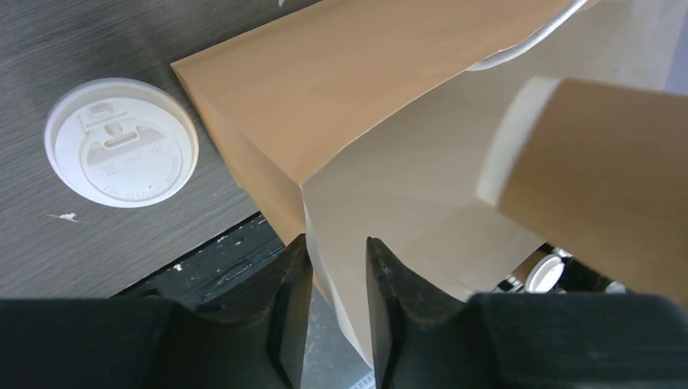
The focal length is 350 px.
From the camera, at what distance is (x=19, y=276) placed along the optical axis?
1.050 feet

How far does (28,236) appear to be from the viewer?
309 millimetres

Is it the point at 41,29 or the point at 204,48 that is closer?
the point at 41,29

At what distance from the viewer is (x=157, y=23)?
11.28 inches

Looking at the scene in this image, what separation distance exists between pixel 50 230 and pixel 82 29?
0.18 meters

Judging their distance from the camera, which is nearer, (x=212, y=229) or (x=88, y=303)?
(x=88, y=303)

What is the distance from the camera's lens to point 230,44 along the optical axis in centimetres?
30.5

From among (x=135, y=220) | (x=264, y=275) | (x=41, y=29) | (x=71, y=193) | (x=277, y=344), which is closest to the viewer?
(x=277, y=344)

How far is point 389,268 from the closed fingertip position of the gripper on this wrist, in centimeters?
5.1

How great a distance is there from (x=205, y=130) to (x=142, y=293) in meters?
0.20

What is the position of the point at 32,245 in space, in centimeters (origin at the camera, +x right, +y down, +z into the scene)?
(-28.1, 4.4, 31.3)

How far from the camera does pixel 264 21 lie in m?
0.32

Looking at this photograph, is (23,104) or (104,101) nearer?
(104,101)

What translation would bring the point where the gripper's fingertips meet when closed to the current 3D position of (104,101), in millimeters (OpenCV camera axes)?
(-143, -75, 61)

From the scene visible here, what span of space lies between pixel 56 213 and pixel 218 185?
5.60 inches

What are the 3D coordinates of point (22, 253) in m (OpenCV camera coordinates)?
(-0.290, 0.051, 0.313)

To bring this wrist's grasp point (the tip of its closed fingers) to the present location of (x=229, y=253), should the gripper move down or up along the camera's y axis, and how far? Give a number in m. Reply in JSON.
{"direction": "down", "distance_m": 0.050}

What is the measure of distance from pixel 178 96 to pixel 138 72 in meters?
0.04

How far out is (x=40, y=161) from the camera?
0.949 feet

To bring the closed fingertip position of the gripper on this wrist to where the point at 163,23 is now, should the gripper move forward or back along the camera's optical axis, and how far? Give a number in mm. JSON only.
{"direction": "forward", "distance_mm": 139}

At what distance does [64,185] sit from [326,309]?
1.231 ft

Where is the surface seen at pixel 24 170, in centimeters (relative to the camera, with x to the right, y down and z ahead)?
(-26.4, -2.2, 28.7)

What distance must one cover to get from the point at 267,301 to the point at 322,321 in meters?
0.51

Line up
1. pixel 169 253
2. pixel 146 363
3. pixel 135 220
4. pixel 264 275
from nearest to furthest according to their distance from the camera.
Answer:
pixel 146 363 < pixel 264 275 < pixel 135 220 < pixel 169 253

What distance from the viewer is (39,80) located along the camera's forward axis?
0.27 meters

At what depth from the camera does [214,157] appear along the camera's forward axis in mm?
359

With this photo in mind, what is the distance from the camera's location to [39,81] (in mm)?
266
